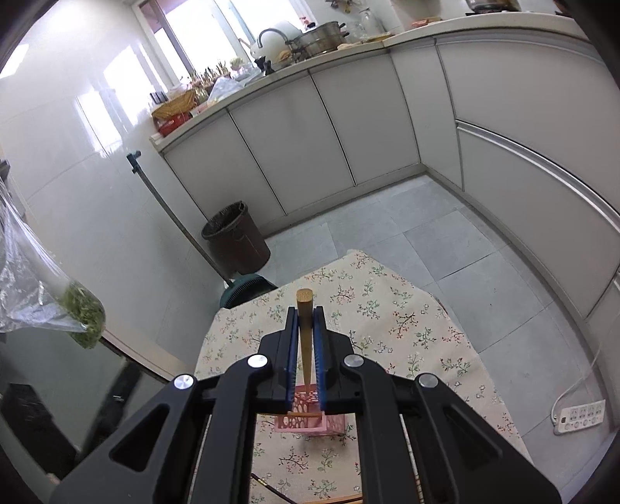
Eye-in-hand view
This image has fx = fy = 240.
Relative to the camera, the brown bin at (235, 237) sits at a depth of one hundred four centimetres.
Relative to the camera, the spot at (277, 140) sits at a depth of one hundred three centimetres.
Relative to the camera, the spot at (126, 258) sits at a depth of sixty-two centimetres.
Relative to the camera, the spot at (363, 235) sits at a depth of one hundred six centimetres.
Relative to the camera, the spot at (289, 454) sits at a depth of thirty-one centimetres.
Relative to the camera, the spot at (188, 157) sits at a depth of one hundred one centimetres.
Judging by eye, the spot at (152, 370) is forty-five centimetres from the camera.
